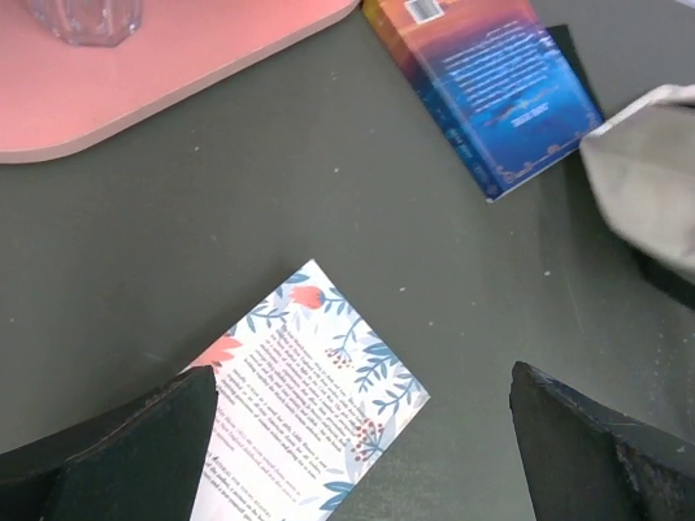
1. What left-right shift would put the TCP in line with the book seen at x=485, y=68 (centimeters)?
10.8 centimetres right
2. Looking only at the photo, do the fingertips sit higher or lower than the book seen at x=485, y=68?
lower
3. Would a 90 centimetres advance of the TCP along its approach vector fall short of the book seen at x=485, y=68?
nope
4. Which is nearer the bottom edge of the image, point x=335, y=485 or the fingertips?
point x=335, y=485
